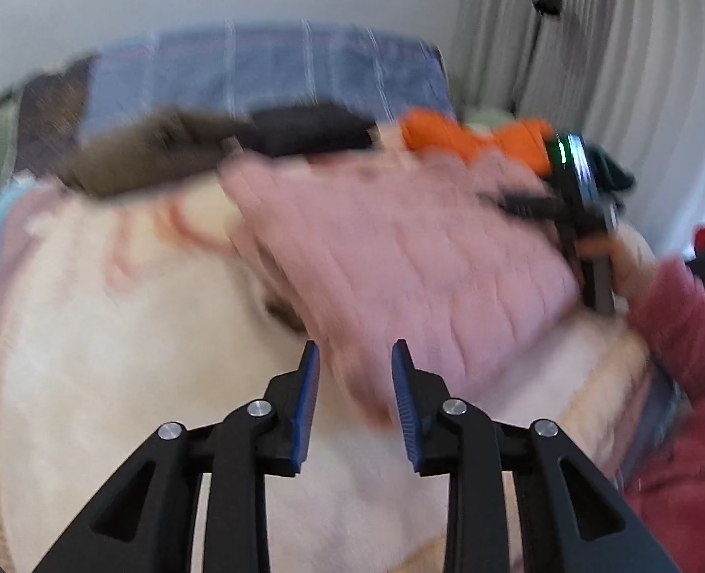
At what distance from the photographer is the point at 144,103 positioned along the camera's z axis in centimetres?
73.8

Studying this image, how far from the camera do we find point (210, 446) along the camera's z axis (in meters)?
0.067

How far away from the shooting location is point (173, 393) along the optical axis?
169mm

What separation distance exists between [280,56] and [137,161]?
3.007 ft

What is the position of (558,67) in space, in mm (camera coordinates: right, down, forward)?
(956, -992, 881)

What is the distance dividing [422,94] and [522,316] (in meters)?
1.324

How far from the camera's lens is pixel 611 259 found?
0.247 m

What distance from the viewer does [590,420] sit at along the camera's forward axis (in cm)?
17.5

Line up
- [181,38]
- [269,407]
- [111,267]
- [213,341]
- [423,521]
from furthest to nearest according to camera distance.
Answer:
[181,38] → [111,267] → [213,341] → [423,521] → [269,407]

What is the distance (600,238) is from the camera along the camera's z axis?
24.8cm

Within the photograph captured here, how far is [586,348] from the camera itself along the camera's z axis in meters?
0.236

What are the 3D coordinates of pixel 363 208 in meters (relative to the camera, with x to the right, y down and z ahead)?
(0.009, -0.065, 0.250)

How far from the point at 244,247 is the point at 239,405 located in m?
0.149

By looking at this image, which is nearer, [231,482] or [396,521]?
[231,482]

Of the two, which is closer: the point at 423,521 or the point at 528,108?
the point at 423,521

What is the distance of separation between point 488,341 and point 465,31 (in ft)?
6.603

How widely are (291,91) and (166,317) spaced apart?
3.491 feet

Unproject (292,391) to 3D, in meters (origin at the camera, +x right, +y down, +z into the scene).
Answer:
(-0.019, 0.033, 0.091)

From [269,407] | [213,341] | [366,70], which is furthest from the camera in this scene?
[366,70]

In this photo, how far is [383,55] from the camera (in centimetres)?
107.0

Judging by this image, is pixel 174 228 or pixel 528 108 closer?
pixel 174 228

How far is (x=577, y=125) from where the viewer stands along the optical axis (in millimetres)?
943

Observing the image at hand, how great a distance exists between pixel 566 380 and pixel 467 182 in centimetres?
26.9
